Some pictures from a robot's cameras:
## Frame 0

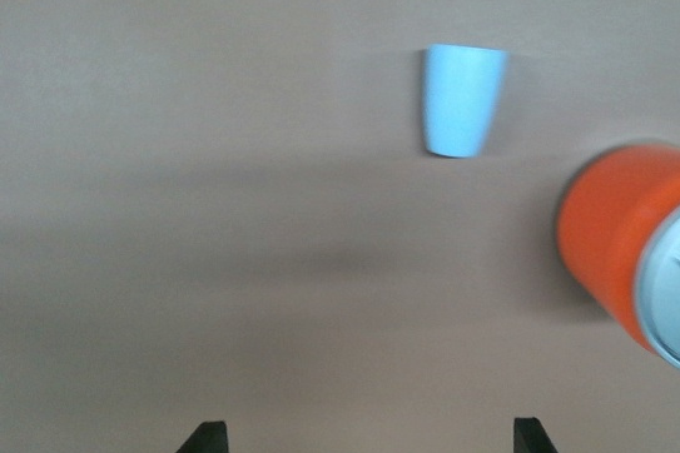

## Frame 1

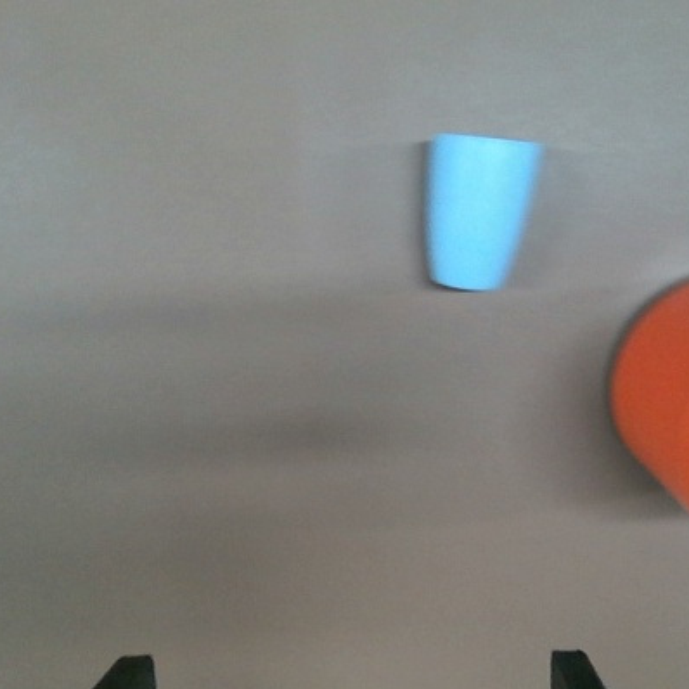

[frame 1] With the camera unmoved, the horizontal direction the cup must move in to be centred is left.
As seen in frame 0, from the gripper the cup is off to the right.
